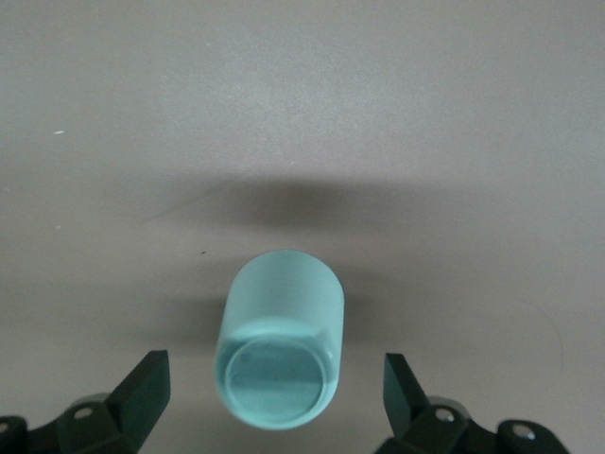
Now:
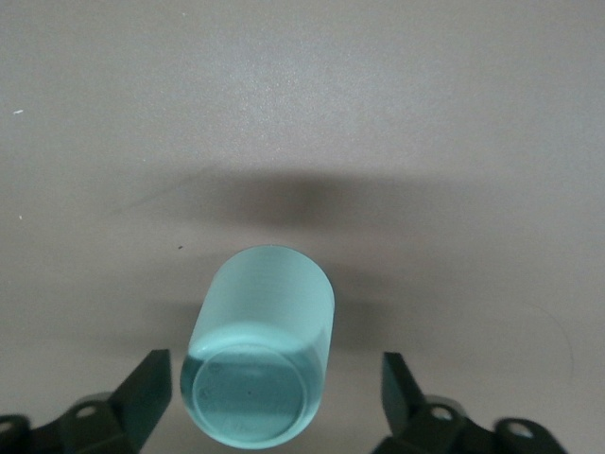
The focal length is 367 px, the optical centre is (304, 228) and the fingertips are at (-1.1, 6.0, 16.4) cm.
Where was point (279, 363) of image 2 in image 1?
[301, 352]
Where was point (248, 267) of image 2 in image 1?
[268, 269]
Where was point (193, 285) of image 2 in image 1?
[215, 286]
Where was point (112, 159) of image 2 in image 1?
[141, 173]
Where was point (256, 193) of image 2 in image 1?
[273, 203]
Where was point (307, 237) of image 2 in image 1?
[319, 242]
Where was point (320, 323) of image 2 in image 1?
[334, 318]
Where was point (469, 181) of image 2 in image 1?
[465, 189]
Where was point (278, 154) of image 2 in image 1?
[292, 167]
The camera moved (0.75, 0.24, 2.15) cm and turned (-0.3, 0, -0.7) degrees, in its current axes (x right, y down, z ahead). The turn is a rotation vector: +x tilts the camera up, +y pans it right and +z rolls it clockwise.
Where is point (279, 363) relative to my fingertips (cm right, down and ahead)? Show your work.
In image 1: (301, 352)
Lens distortion: small
Corrected for the turn = (301, 352) rotated by (0.3, 0, 0.7) degrees = (300, 350)
Disparity in x = 300 - 279 = 21 px
Pixels from centre = 300 - 304 = -4 px
Depth = (focal length · move right - pixels from centre · move ahead) / disparity = (367 · 0.75 - (-4) · 2.15) / 21 = (275.25 - (-8.6)) / 21 = 283.85 / 21 = 13.5 cm
Right of the camera = (x - centre x) · depth / focal length = (279 - 304) · 13.5 / 367 = -0.9 cm
Down from the camera = (y - centre y) · depth / focal length = (363 - 228) · 13.5 / 367 = 5.0 cm
Offset = (right, down, depth) - fingertips = (-0.9, 5.0, 13.5) - (-1.1, 6.0, 16.4) = (0.2, -1.0, -2.9) cm
Would the fingertips close on that exact spot? maybe
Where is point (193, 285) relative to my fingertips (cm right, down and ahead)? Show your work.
In image 1: (215, 286)
Lens distortion: small
Corrected for the turn = (215, 286) rotated by (0.3, 0, 0.7) degrees = (214, 283)
Disparity in x = 214 - 193 = 21 px
Pixels from centre = 214 - 304 = -90 px
Depth = (focal length · move right - pixels from centre · move ahead) / disparity = (367 · 0.75 - (-90) · 2.15) / 21 = (275.25 - (-193.5)) / 21 = 468.75 / 21 = 22.3 cm
Right of the camera = (x - centre x) · depth / focal length = (193 - 304) · 22.3 / 367 = -6.7 cm
Down from the camera = (y - centre y) · depth / focal length = (285 - 228) · 22.3 / 367 = 3.5 cm
Offset = (right, down, depth) - fingertips = (-6.7, 3.5, 22.3) - (-1.1, 6.0, 16.4) = (-5.6, -2.5, 5.9) cm
Would the fingertips close on that exact spot? no
